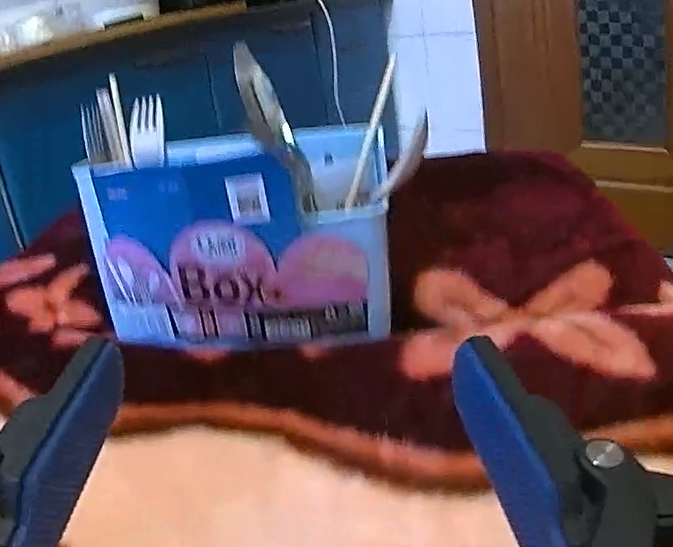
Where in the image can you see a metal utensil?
(271, 128)

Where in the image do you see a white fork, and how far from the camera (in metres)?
(149,128), 0.346 metres

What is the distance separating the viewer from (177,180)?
0.29 meters

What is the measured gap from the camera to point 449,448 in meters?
0.24

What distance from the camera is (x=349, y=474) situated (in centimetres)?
23.0

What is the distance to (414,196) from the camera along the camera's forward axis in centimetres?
50.5

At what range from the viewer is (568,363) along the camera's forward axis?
0.885 ft

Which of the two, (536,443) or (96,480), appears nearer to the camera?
(536,443)

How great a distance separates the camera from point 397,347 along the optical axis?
308 mm

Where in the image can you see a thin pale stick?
(368, 142)

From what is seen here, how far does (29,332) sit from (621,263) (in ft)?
1.42

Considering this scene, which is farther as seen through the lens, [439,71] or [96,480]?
[439,71]

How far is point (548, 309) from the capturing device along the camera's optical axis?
0.34 metres

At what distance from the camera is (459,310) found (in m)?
0.36

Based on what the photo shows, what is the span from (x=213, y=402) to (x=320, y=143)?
0.564 ft

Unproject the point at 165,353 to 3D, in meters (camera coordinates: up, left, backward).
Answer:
(-0.052, 0.106, -0.328)

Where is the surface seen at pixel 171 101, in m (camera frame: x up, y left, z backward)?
(0.313, 0.302, -0.930)

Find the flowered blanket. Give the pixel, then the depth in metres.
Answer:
[533, 296], 0.351 metres

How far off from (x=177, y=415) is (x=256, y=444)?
51 mm

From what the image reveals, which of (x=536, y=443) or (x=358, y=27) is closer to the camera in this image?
(x=536, y=443)

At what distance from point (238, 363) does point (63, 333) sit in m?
0.14

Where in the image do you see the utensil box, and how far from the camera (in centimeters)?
[236,243], 29.7 centimeters
